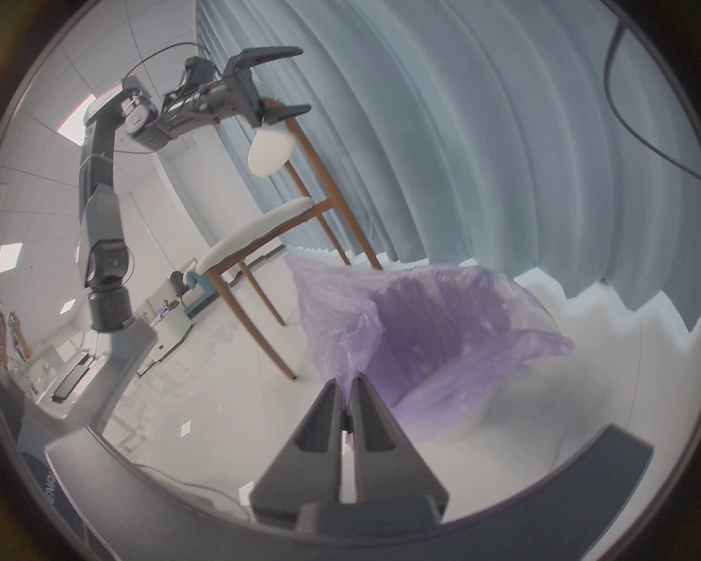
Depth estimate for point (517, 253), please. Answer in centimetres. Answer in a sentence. Point (517, 253) lies at roughly 37.7 centimetres from the camera.
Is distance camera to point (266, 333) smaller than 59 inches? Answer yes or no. Yes
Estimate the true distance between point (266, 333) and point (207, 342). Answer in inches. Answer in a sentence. The estimated distance from point (207, 342) to point (266, 333) is 31.9 inches.
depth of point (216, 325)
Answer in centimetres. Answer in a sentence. From the viewpoint of this photo, point (216, 325) is 151.4 centimetres away.
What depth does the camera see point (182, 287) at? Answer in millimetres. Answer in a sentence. Point (182, 287) sits 2401 millimetres from the camera.
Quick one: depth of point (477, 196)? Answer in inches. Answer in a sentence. From the viewpoint of this photo, point (477, 196) is 14.5 inches away.
